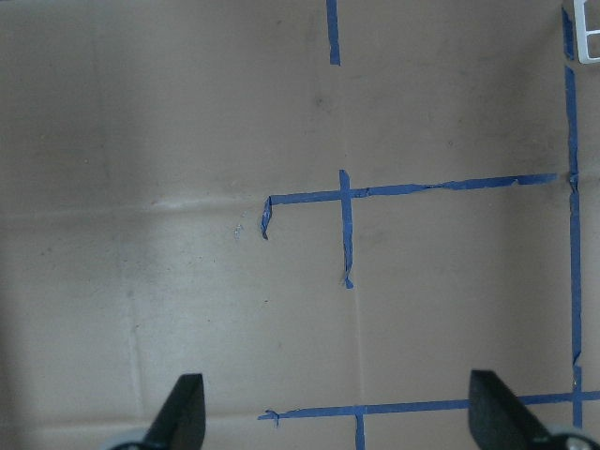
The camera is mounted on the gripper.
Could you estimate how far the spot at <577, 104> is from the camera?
44.9 centimeters
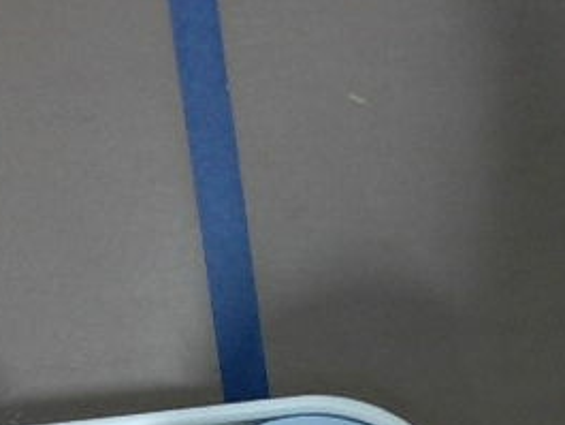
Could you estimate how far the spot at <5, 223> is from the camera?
21.9 centimeters
